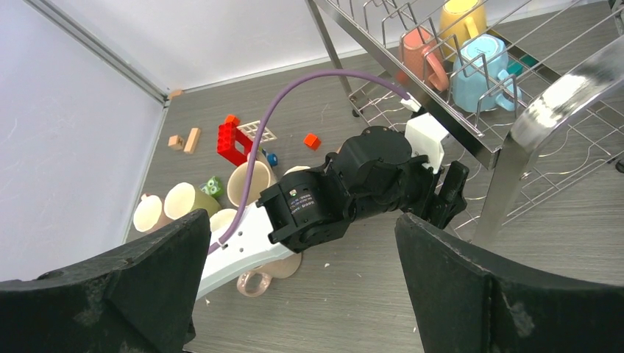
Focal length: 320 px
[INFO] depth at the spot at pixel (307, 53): 0.843 meters
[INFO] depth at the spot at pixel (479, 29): 0.540 meters
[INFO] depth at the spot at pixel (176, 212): 0.675 meters
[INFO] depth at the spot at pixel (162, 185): 0.886 meters
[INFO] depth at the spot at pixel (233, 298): 0.662 meters
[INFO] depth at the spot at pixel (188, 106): 0.983 meters
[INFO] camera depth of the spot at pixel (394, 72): 0.283 meters
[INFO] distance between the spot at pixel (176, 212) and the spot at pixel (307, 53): 0.520 meters
